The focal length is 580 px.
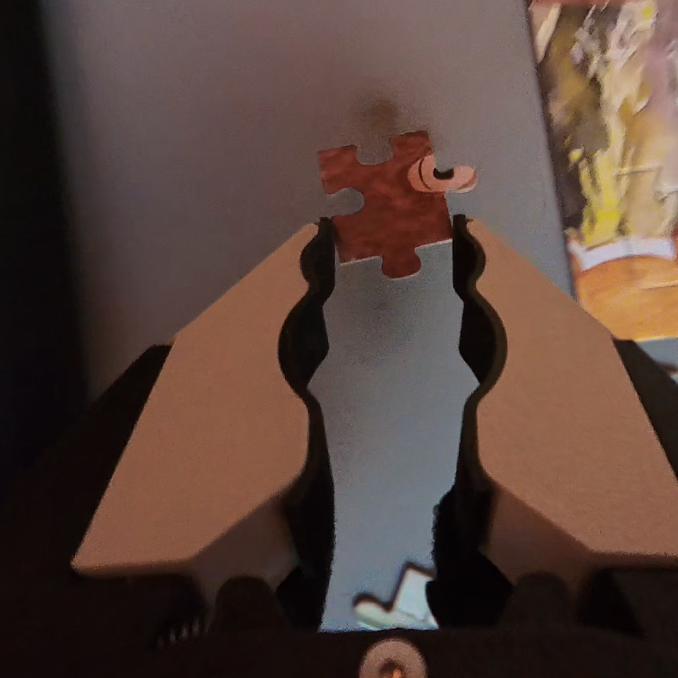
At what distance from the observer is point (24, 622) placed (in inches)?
2.57

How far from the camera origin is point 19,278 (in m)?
0.181

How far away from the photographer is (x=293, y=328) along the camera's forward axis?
0.100 meters

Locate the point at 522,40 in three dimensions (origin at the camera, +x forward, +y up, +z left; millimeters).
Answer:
(158, 91, -56)

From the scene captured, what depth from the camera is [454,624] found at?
173mm

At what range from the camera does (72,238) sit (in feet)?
0.634

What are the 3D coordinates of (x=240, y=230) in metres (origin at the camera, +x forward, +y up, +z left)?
(0.181, 0.036, 0.029)

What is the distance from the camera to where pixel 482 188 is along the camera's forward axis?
164 millimetres

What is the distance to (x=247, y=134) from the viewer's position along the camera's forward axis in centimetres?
17.9

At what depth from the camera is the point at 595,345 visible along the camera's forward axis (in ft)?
0.294

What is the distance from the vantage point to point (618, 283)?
15.7 cm
